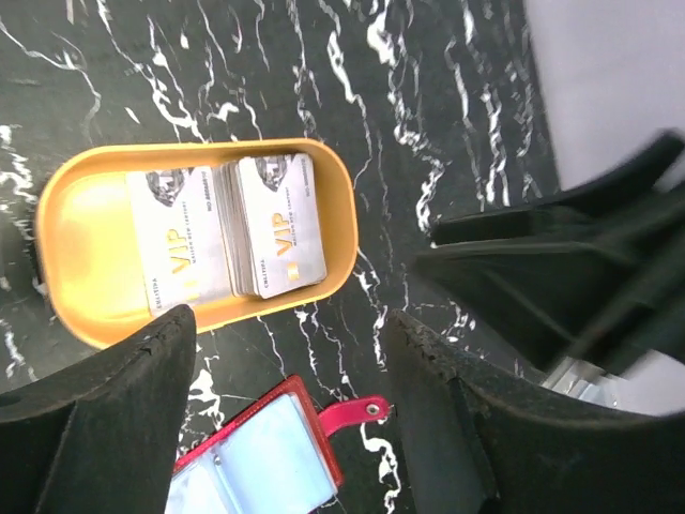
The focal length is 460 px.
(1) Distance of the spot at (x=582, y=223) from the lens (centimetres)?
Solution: It's about 23.7 centimetres away.
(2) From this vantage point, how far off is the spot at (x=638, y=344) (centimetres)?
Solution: I'd say 19.5 centimetres.
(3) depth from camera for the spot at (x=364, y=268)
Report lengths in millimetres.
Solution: Estimated at 381 millimetres.
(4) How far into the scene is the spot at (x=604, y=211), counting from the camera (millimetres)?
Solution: Depth: 234 millimetres.
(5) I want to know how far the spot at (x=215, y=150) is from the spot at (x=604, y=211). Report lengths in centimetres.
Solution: About 20.6 centimetres apart.
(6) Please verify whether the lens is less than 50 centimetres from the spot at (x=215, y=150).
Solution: yes
